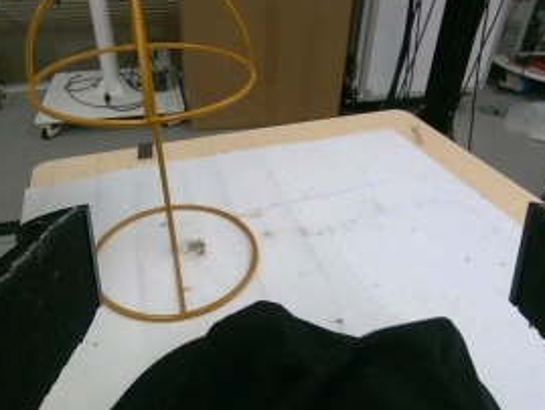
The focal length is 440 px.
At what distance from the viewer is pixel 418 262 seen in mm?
425

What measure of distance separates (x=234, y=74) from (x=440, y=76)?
91.6cm

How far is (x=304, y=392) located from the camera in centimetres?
12.8

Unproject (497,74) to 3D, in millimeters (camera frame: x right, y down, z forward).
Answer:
(1387, -808, 2751)

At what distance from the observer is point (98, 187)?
519mm

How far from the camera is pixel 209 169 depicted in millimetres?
560

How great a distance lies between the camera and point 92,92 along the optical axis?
7.274ft

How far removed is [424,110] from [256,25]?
821mm

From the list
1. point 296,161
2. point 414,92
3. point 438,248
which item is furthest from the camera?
point 414,92

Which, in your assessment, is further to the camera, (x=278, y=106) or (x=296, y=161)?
(x=278, y=106)

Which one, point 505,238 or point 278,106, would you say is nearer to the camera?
point 505,238

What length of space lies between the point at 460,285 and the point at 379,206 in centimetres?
13.1

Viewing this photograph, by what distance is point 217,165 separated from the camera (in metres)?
0.57

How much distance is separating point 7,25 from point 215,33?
1.27m

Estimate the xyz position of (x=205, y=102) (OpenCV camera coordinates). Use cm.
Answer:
(-30.7, -46.9, 200.8)

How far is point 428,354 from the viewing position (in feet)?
0.53

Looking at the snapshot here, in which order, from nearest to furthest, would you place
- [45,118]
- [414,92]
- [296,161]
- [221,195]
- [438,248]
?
[438,248] < [221,195] < [296,161] < [45,118] < [414,92]

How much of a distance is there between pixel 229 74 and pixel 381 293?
1726 mm

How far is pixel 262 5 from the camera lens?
182.7cm

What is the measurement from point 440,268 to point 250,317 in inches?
10.85

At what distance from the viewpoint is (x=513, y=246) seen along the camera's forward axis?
449 mm

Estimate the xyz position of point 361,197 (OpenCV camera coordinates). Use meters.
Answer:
(0.102, -0.008, 0.513)
